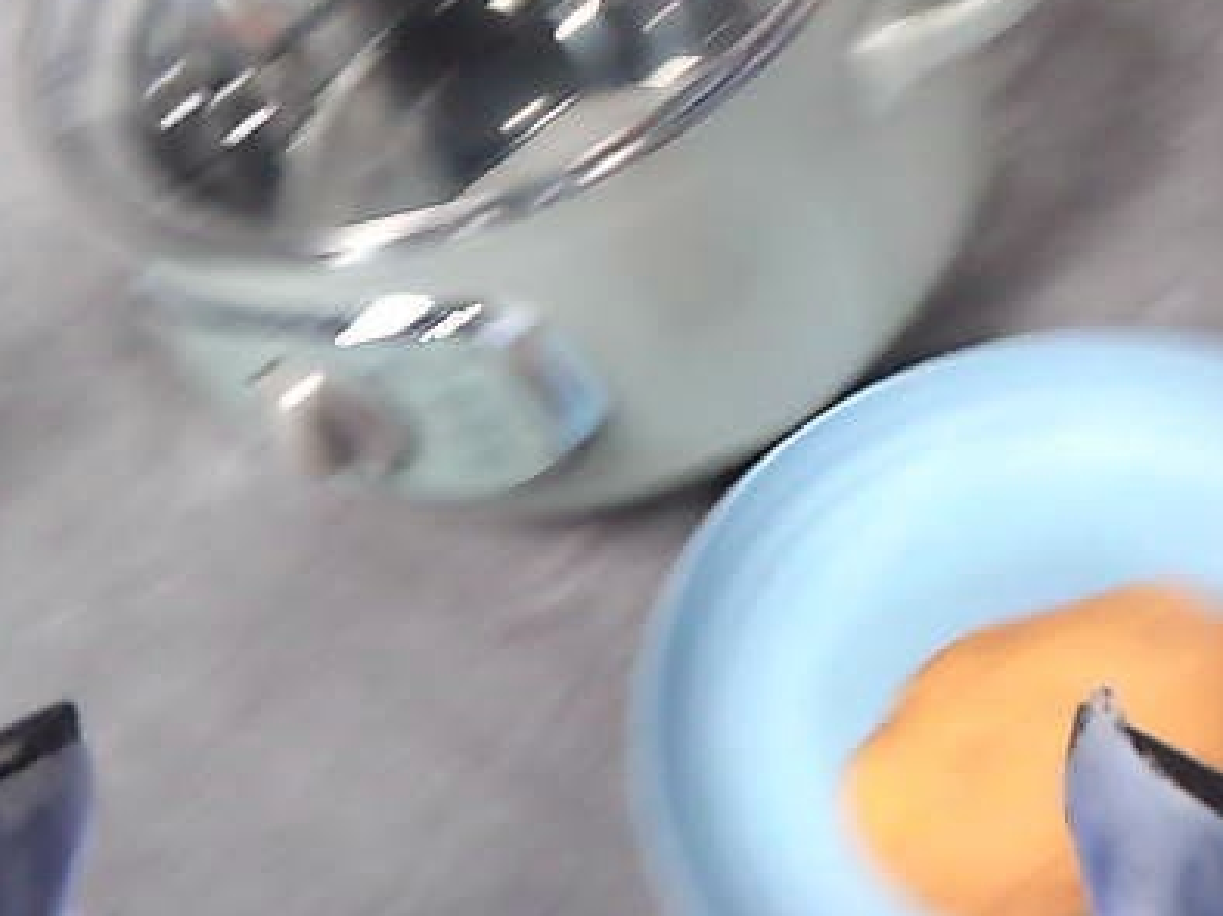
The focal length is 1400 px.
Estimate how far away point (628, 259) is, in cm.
30.8
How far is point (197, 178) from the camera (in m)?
0.372
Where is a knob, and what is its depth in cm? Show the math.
Position in the image: (333, 430)
Endpoints: (270, 367), (380, 476)
Apparent size = √((380 − 270)² + (476 − 367)²) = 155 px
Real size ≈ 3.9 cm
Depth = focal length × real size / apparent size = 1400 × 3.9 / 155 = 35.2 cm
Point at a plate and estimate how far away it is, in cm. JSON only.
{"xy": [1032, 473], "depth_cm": 36.4}
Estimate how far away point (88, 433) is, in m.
0.502
